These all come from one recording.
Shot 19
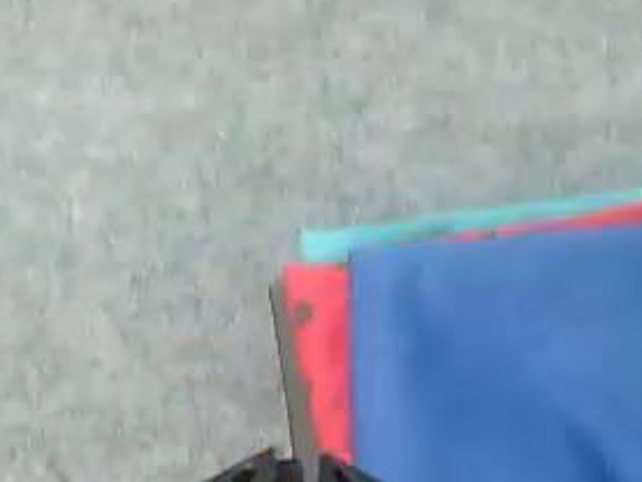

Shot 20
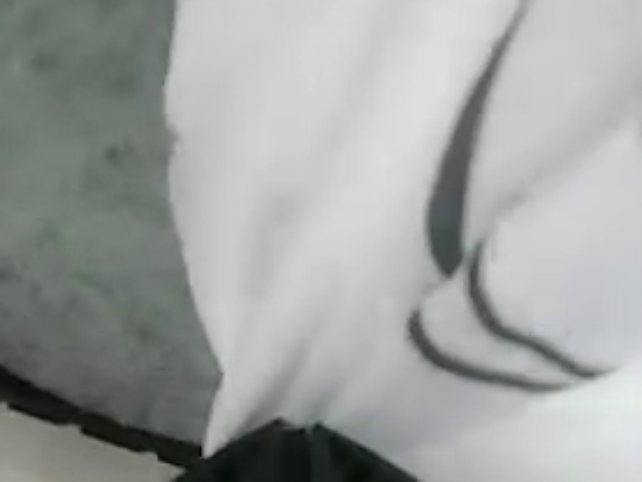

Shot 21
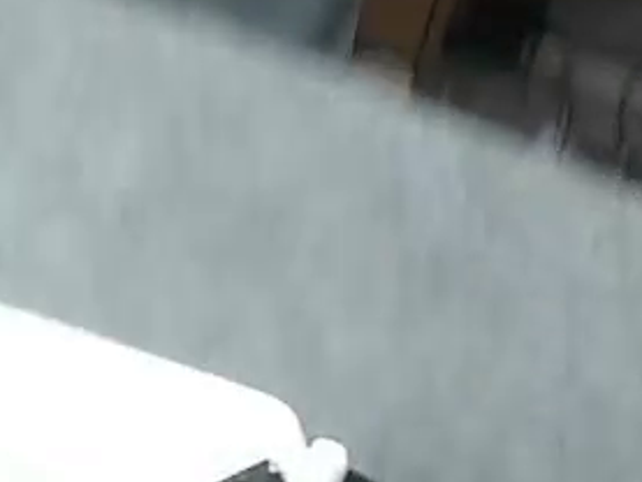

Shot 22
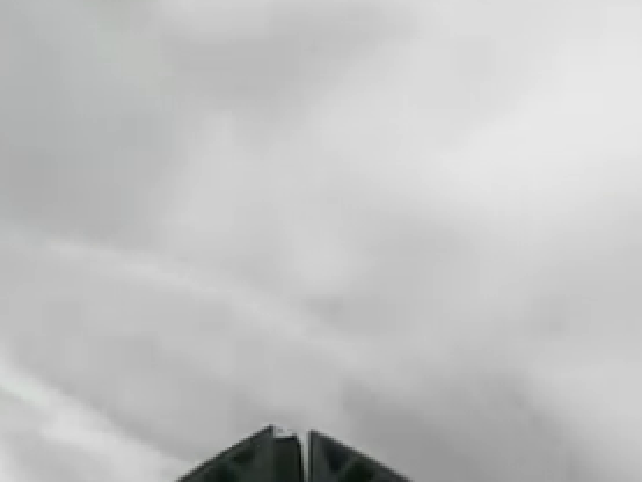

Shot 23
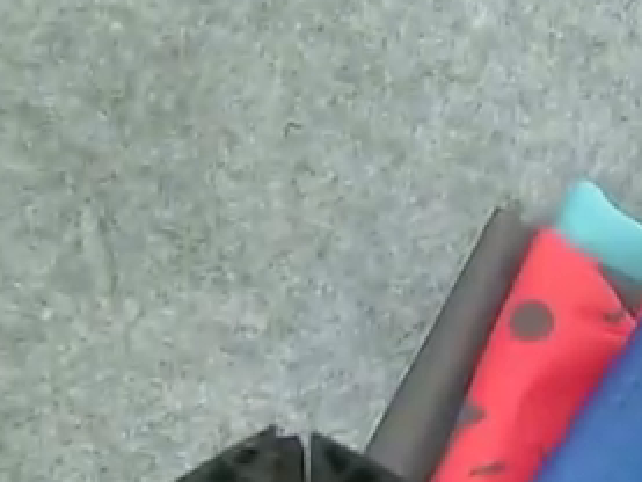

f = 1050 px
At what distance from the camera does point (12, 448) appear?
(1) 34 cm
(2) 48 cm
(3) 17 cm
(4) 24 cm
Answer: (4) 24 cm
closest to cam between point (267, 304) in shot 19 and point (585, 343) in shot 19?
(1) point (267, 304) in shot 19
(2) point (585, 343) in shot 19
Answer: (2) point (585, 343) in shot 19
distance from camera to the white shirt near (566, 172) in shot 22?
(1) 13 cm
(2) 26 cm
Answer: (1) 13 cm
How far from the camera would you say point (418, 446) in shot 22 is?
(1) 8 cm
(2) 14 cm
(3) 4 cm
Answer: (2) 14 cm
